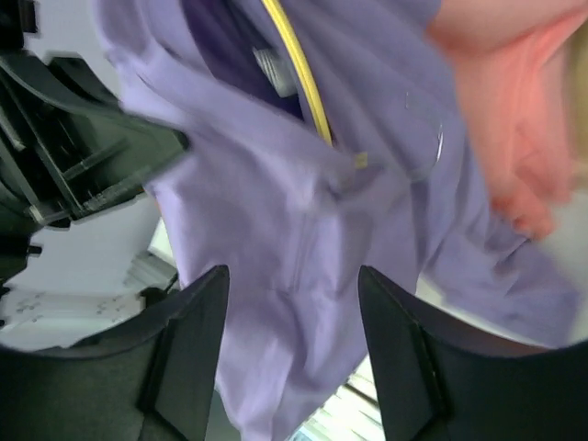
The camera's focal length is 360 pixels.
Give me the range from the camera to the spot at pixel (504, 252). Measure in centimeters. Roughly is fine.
The spot at pixel (504, 252) sits about 39 centimetres away.

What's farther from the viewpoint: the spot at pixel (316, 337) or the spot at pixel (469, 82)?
That would be the spot at pixel (469, 82).

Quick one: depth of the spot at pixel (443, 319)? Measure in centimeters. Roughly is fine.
9 centimetres from the camera.

